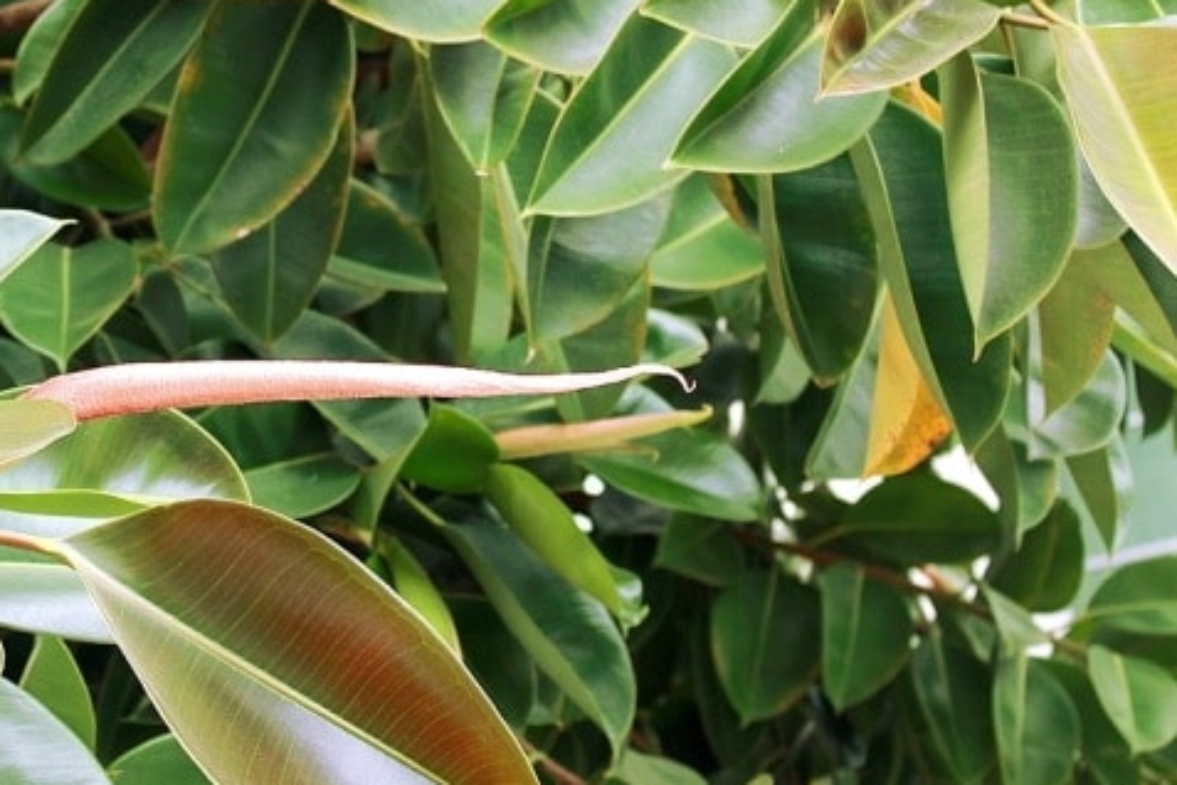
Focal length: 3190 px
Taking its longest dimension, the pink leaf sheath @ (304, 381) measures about 6 in.
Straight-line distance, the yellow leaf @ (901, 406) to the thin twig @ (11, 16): 15 in.
